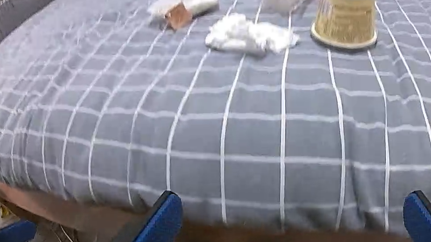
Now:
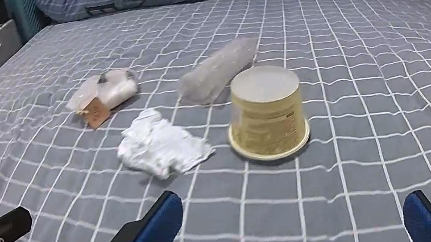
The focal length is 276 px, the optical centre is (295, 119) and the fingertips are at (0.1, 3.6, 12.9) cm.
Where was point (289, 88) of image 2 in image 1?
out of view
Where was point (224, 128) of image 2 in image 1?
[304, 30]
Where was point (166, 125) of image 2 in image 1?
[252, 24]
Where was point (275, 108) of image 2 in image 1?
[358, 4]
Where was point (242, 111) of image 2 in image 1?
[331, 4]
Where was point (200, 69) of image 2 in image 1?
out of view
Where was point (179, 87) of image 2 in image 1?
out of view
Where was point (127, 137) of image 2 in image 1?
[215, 30]
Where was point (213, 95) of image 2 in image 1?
[293, 7]
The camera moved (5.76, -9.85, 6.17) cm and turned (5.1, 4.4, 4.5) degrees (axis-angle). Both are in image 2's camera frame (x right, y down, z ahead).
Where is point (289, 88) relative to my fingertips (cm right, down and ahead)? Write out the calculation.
Same point in image 1: out of view, so can't triangulate
Depth ≈ 24.8 cm
Right of the camera = (x - centre x) × depth / focal length = (289 - 295) × 24.8 / 276 = -0.5 cm
Down from the camera = (y - centre y) × depth / focal length = (88 - 119) × 24.8 / 276 = -2.8 cm
Offset = (right, down, depth) - fingertips = (-0.5, -2.8, 24.8) - (0.1, 3.6, 12.9) = (-0.6, -6.4, 11.9) cm
Between the fingers? no
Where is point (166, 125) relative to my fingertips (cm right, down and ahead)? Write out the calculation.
Same point in image 1: (252, 24)
Lens distortion: too large to triangulate
Depth ≈ 29.5 cm
Right of the camera ≈ -14.9 cm
Down from the camera ≈ 0.8 cm
Offset = (right, down, depth) - fingertips = (-14.9, 0.8, 29.5) - (0.1, 3.6, 12.9) = (-15.0, -2.8, 16.6) cm
Between the fingers? no
